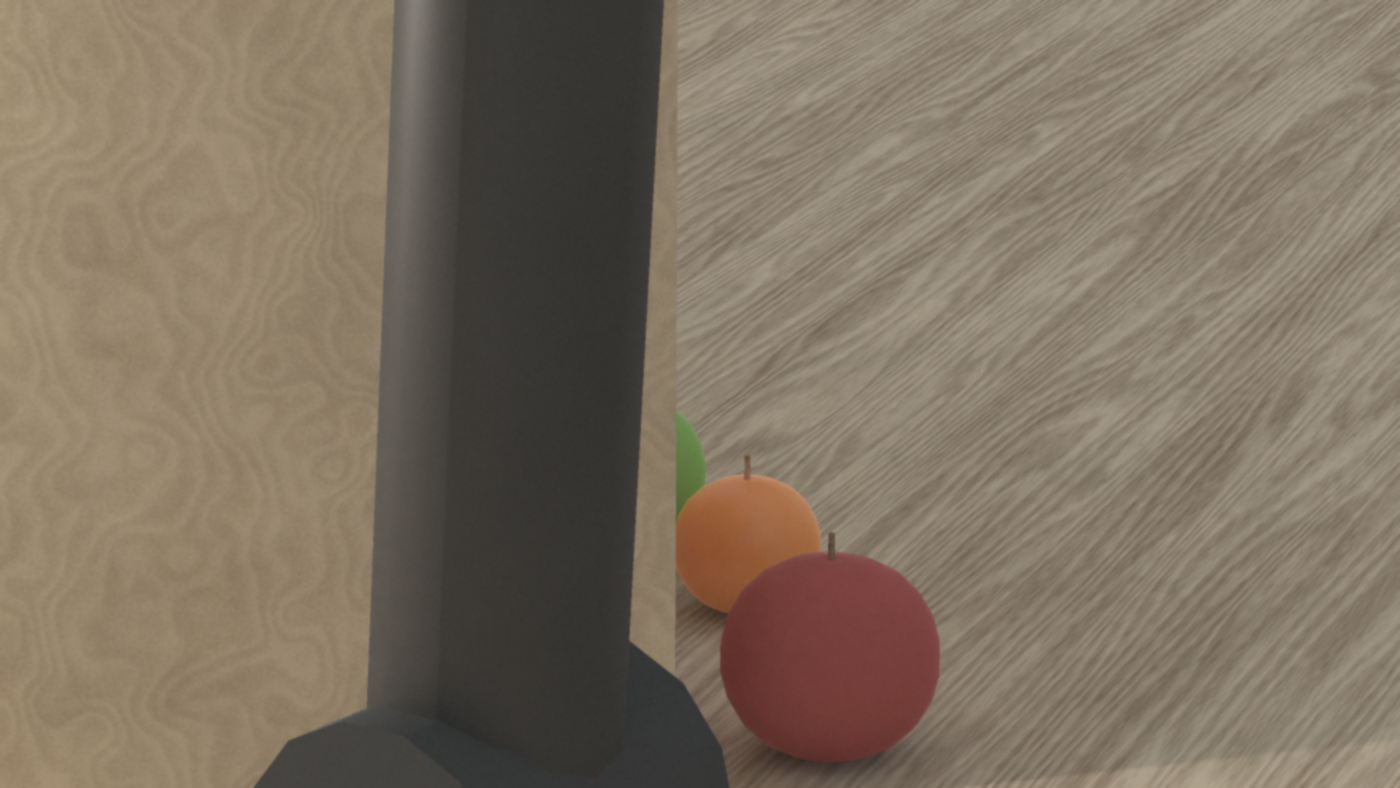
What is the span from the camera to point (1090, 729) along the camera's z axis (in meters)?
2.148

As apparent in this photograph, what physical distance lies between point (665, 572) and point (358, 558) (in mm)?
113

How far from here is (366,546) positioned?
6.539 feet

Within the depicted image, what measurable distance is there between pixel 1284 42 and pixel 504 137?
5.887 ft

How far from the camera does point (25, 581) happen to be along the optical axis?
196.5cm

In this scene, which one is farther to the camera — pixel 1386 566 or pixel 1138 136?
pixel 1138 136

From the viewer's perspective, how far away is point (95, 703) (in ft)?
6.507

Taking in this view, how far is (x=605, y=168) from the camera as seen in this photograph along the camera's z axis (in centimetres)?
160.8

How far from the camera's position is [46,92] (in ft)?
6.302

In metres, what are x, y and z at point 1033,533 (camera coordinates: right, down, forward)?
(0.141, 0.059, 2.391)

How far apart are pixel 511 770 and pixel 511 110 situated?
0.647 feet

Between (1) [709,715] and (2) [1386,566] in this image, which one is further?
(2) [1386,566]

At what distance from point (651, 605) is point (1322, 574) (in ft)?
1.362

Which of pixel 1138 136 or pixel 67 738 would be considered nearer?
pixel 67 738

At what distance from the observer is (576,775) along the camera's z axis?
65.56 inches

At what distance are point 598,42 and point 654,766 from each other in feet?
0.761

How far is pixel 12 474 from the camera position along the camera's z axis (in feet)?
6.409

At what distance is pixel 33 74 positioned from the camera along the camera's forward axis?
75.51 inches

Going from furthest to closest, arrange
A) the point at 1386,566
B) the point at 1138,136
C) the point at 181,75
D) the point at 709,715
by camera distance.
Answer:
the point at 1138,136
the point at 1386,566
the point at 709,715
the point at 181,75

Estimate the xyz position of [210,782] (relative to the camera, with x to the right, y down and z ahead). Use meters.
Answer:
(-0.173, 0.138, 2.002)

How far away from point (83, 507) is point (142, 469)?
0.080ft

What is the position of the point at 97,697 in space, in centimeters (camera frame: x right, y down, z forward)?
(-21.1, 10.7, 198.3)

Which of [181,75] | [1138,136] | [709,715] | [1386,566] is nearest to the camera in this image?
[181,75]
